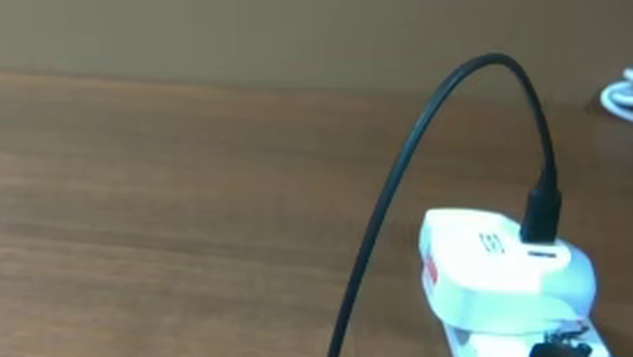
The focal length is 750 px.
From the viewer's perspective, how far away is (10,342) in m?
0.34

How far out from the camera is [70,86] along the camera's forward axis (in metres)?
0.60

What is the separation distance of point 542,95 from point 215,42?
0.28m

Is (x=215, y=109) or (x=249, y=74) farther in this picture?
(x=249, y=74)

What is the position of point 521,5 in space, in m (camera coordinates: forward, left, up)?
(0.629, -0.159, 0.139)

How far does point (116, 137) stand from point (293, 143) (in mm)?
131

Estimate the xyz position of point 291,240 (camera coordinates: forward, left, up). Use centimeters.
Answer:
(45.2, 1.7, -3.6)

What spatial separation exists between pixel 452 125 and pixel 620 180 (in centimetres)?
11.9

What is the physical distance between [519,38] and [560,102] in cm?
7.2

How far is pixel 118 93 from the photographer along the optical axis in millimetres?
594

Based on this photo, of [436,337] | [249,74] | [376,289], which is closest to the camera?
[436,337]

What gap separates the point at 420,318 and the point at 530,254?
0.07 meters

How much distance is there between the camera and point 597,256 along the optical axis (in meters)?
0.48

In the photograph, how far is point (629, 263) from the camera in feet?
1.58

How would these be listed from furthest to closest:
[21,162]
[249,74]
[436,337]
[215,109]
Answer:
1. [249,74]
2. [215,109]
3. [21,162]
4. [436,337]

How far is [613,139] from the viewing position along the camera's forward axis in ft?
2.07

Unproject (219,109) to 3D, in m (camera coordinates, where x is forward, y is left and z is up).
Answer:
(0.591, 0.077, 0.055)

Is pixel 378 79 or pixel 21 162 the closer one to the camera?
pixel 21 162

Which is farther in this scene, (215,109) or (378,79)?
(378,79)

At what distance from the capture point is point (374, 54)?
636 mm

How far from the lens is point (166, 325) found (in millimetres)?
373

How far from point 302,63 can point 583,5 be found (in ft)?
0.73

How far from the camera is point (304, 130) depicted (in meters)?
0.58
